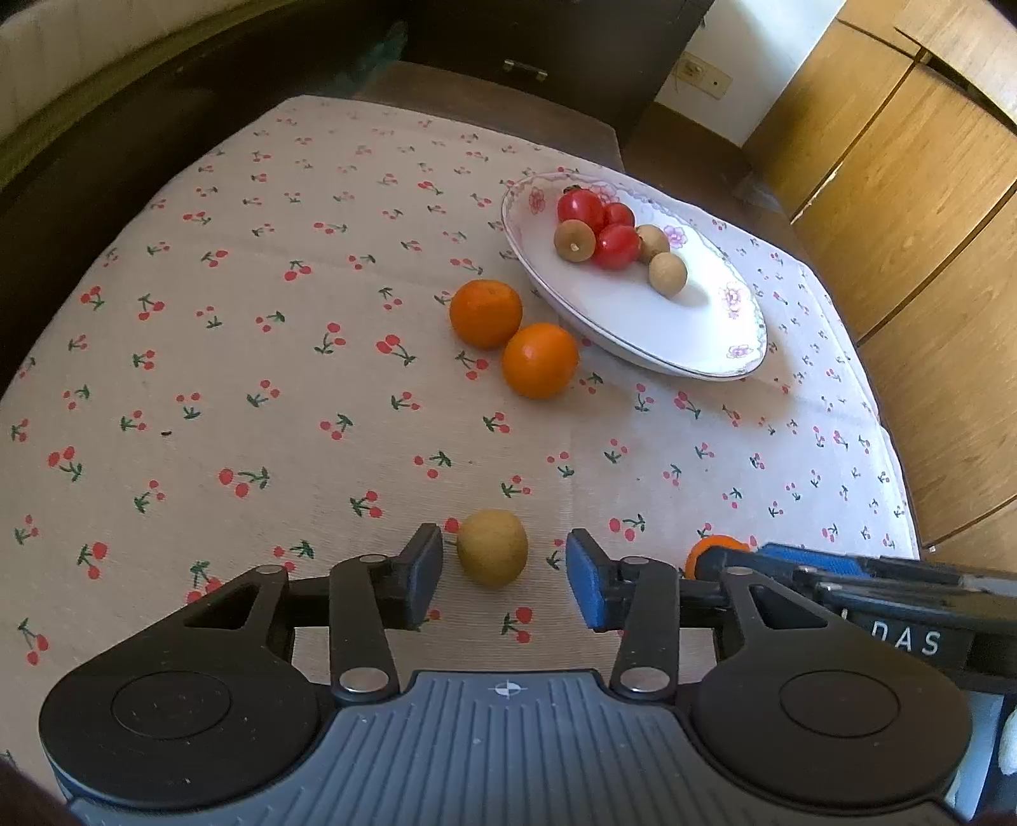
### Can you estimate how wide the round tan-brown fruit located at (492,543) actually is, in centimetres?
2.4 cm.

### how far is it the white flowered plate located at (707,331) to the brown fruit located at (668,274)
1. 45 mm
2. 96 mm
1.

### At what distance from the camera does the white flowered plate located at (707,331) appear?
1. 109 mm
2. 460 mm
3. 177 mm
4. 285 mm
4.

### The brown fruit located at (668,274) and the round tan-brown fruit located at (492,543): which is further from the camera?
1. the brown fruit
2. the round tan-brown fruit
1.

